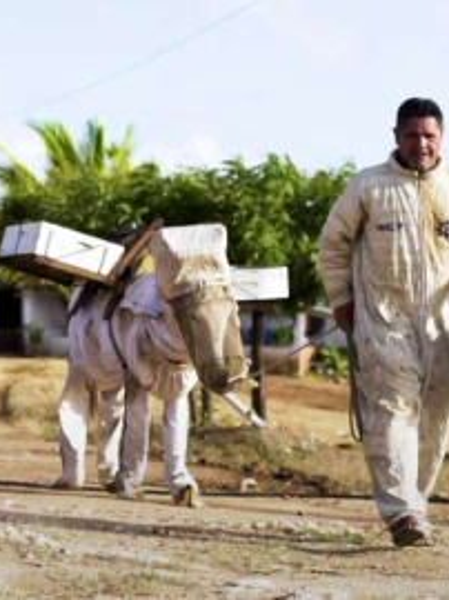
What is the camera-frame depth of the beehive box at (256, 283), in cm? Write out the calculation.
Opposite edges: (231, 284), (289, 283)
True size across the line of sight: about 35.6 cm
Apparent size = sqrt((289 - 231)^2 + (284 - 283)^2) = 58 px
Focal length: about 1770 px
Depth = focal length * true size / apparent size = 1770 * 35.6 / 58 = 1086.4 cm
